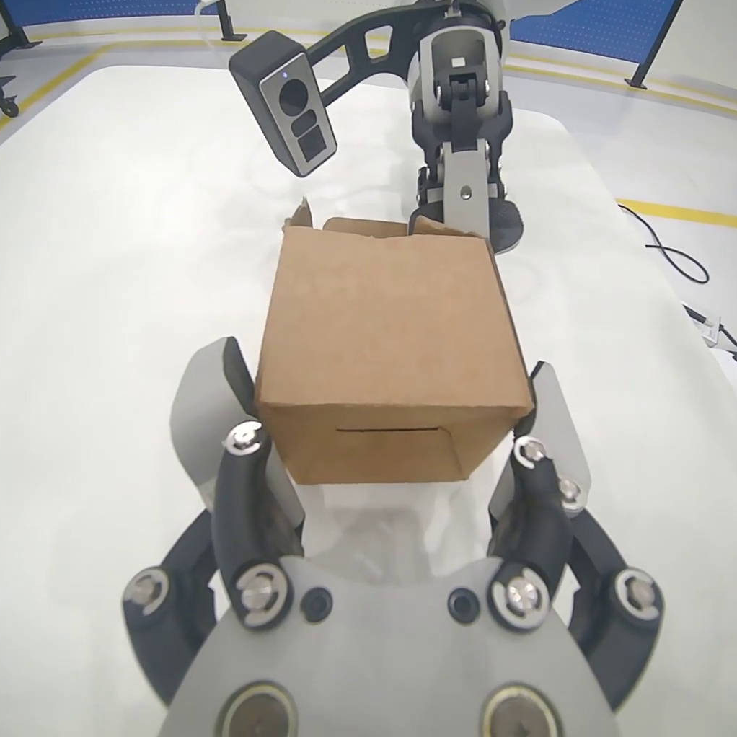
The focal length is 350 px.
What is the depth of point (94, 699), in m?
0.107
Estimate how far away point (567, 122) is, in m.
1.879
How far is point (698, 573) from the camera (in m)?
0.155
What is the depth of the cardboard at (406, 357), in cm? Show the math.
True size ≈ 8.0 cm
Endpoints: (263, 337), (526, 374)
Apparent size = sqrt((526 - 263)^2 + (374 - 337)^2) = 266 px
Distance from the camera = focal length * true size / apparent size = 350 * 8.0 / 266 = 10.5 cm
